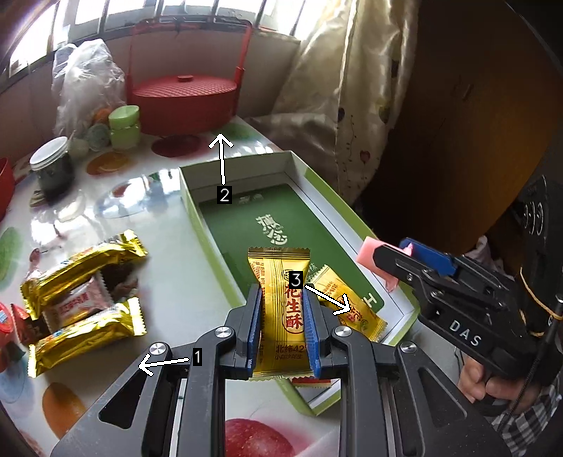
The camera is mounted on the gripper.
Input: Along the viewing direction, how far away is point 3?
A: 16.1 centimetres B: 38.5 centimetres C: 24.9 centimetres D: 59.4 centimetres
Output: A
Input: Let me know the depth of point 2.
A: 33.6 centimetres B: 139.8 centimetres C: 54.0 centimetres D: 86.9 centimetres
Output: A
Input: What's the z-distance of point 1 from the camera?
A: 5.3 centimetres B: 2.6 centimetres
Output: A
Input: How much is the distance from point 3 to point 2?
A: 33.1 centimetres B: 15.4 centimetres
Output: A
